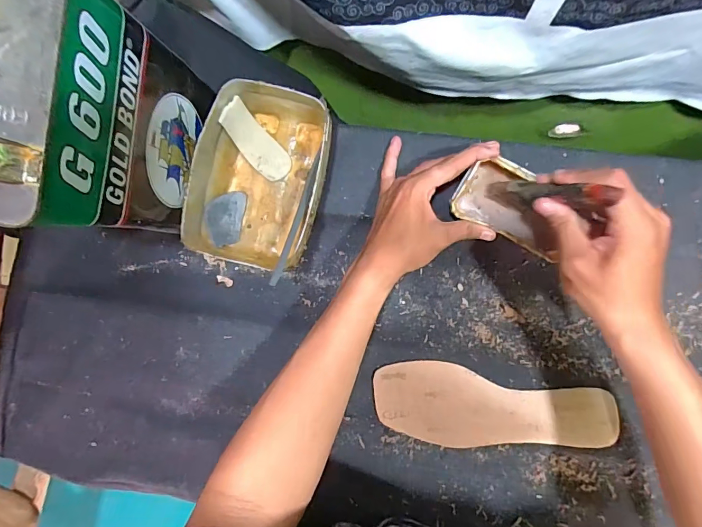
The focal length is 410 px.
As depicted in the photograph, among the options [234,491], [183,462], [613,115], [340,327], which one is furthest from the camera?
[613,115]

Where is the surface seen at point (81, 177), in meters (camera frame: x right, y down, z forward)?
(-0.181, -0.058, 0.274)

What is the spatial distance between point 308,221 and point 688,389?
33.6cm

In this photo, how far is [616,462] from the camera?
1.428ft

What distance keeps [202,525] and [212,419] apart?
18.7 cm

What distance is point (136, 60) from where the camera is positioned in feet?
1.011

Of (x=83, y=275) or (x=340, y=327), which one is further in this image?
(x=83, y=275)

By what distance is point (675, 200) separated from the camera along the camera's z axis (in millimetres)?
430

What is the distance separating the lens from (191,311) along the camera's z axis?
0.490 metres

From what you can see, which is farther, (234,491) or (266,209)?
(266,209)

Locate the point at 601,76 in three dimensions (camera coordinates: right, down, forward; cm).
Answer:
(39.5, -29.4, 64.2)

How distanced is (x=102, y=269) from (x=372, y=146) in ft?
1.207

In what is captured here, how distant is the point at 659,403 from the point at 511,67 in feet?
1.586

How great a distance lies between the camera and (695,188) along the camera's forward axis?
42.5cm

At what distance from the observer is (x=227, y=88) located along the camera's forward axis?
412 mm

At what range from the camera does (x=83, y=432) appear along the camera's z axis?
48.7cm

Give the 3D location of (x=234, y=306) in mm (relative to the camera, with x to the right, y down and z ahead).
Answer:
(-139, 51, 490)

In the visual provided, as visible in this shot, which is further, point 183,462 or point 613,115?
point 613,115

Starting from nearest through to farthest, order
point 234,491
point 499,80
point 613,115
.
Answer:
point 234,491 < point 499,80 < point 613,115

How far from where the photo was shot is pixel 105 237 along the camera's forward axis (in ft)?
1.692

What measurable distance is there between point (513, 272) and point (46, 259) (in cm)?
56.1

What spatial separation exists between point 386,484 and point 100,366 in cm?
36.2

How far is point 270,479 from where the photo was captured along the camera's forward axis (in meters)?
0.321
